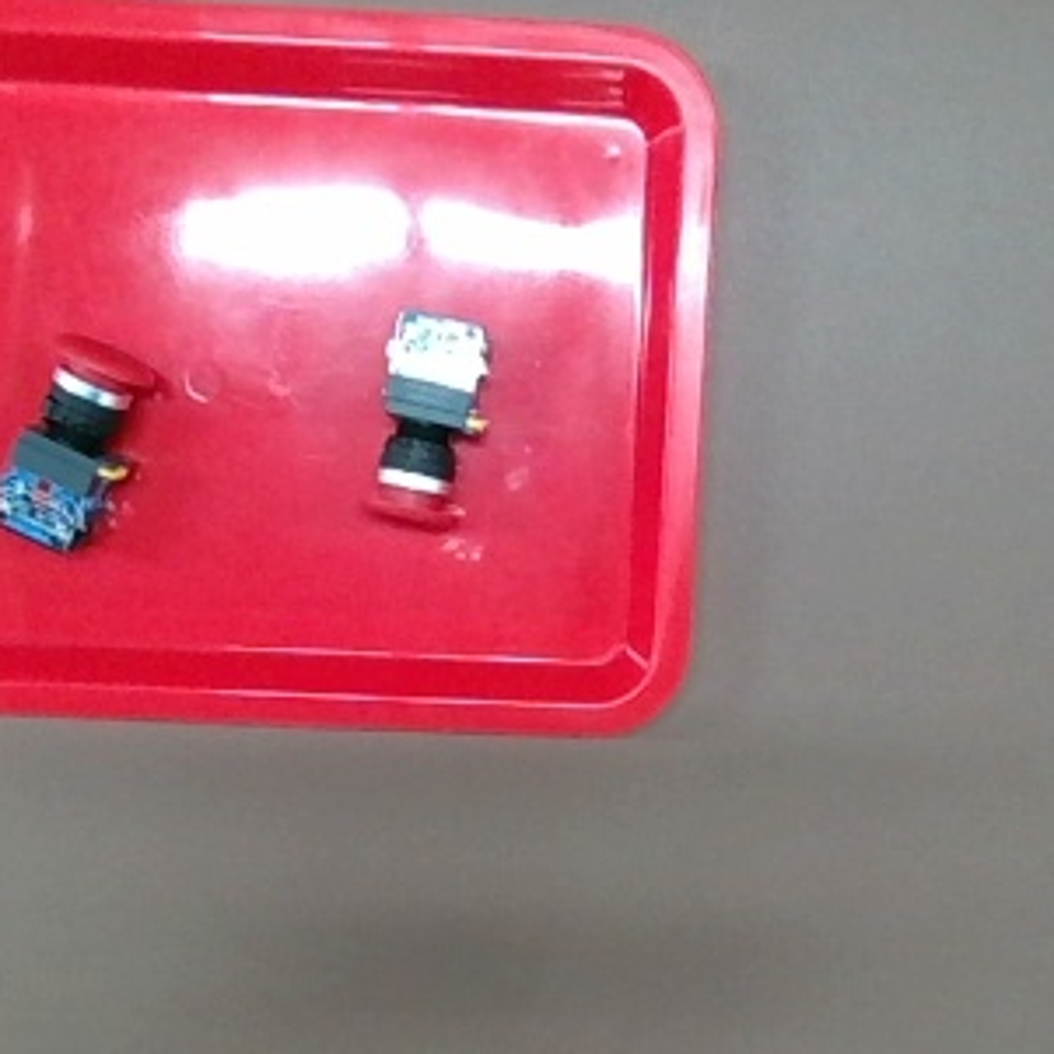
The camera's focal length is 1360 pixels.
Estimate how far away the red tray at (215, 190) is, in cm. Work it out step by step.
Actual size ≈ 26.1 cm
Edges: (230, 719), (265, 9)
Apparent size = √((265 - 230)² + (719 - 9)²) = 711 px
Depth = focal length × actual size / apparent size = 1360 × 26.1 / 711 = 49.9 cm
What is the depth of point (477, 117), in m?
0.52
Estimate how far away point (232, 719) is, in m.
0.54
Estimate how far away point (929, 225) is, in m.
0.53
